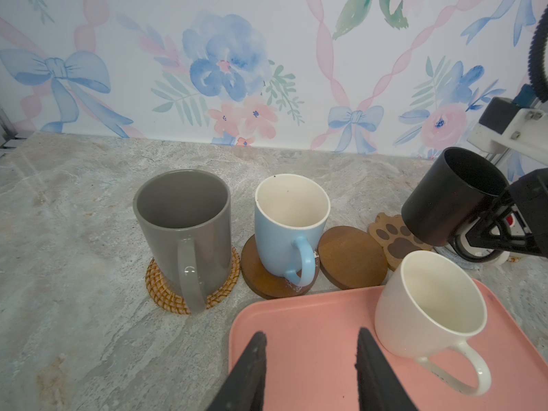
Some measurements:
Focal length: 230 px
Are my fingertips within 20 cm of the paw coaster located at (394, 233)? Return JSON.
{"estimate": false}

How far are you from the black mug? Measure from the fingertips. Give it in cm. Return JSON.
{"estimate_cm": 26}

